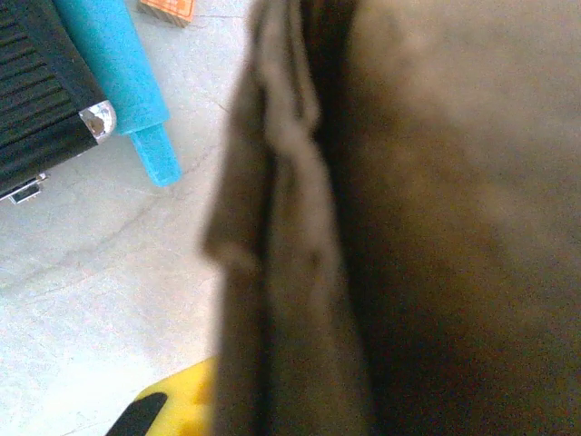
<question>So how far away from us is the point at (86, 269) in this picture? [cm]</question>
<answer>21.7 cm</answer>
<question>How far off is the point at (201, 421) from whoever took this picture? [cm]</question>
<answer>6.1 cm</answer>
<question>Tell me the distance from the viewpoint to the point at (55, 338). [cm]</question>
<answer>21.5 cm</answer>
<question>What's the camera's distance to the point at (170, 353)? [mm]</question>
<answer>256 mm</answer>
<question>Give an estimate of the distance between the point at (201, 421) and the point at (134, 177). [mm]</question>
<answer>190 mm</answer>
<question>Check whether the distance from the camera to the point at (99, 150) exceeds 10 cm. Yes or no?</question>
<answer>yes</answer>
